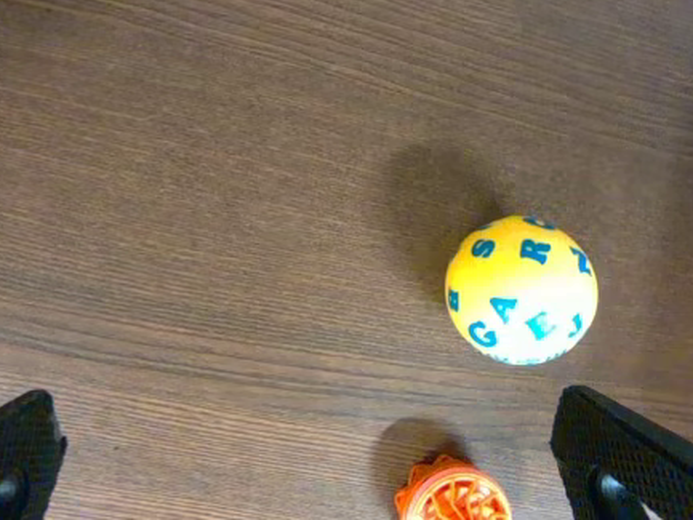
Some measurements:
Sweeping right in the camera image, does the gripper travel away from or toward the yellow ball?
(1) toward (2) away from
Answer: 1
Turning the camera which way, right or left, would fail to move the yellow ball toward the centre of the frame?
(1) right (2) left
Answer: 2
